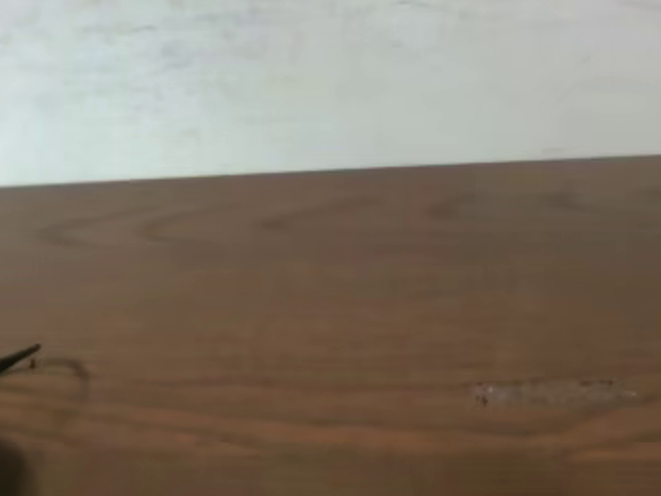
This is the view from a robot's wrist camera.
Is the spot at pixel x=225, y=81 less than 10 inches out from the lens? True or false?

False.

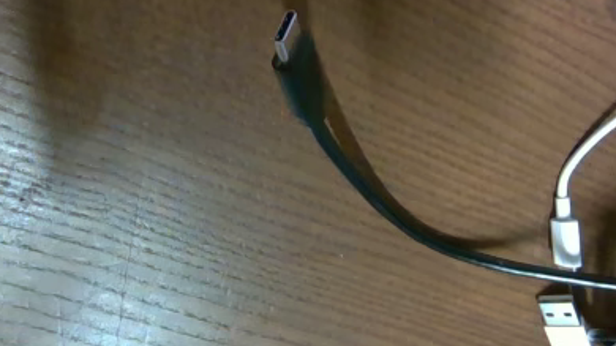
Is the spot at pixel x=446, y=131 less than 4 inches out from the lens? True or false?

False.

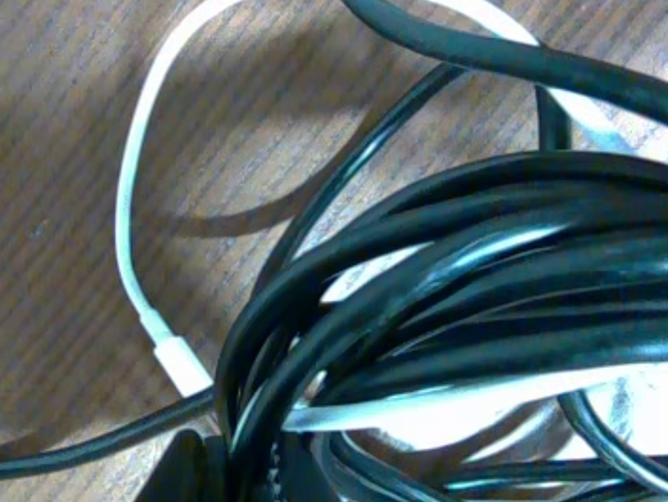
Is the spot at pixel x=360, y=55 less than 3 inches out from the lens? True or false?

False.

